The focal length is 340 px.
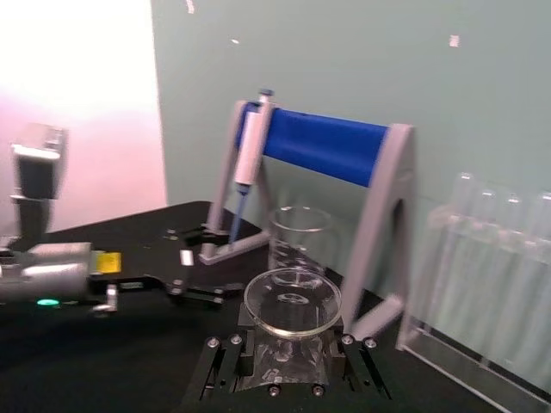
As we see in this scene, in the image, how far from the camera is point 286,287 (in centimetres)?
17.5

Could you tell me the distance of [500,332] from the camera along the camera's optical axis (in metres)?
0.400

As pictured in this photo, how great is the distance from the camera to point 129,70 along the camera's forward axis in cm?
90.5

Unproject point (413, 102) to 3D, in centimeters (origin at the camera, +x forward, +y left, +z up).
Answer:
(42.3, -17.6, 13.0)

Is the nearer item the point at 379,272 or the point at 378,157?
the point at 378,157

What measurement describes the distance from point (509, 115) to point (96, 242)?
672 mm

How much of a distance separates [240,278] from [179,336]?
151 mm

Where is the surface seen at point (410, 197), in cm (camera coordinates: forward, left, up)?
(39.1, -15.8, 1.1)

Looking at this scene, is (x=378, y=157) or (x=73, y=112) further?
(x=73, y=112)

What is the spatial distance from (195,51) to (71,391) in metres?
0.699

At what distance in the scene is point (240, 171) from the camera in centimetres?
49.3

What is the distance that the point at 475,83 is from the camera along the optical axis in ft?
1.199

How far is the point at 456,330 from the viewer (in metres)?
0.440

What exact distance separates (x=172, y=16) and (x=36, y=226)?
2.403 feet

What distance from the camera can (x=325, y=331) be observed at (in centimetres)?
15.4

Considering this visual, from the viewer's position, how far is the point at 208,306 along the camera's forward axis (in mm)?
348

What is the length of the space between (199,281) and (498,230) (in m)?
0.410

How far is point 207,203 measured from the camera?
84.9 centimetres

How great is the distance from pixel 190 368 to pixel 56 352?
0.163m

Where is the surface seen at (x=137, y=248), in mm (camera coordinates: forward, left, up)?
(359, 144, -44)

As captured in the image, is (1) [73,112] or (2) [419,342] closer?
(2) [419,342]

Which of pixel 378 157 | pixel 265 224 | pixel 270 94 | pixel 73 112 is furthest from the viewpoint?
pixel 73 112

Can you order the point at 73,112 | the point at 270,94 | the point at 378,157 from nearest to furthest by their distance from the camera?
the point at 378,157
the point at 270,94
the point at 73,112
